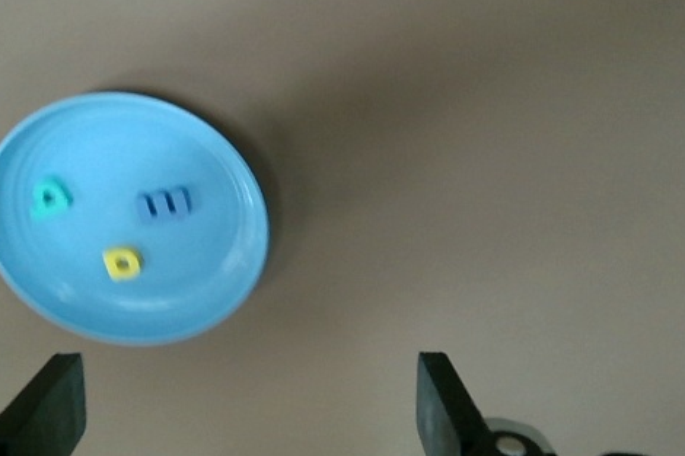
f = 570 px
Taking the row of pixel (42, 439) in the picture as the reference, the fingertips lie above it.
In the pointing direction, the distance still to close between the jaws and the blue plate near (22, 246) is 0.242 meters.
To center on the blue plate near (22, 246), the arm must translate left.
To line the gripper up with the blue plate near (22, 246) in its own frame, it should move 0.183 meters to the left and 0.029 meters down.
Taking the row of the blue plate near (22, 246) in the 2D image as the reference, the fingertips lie below it.
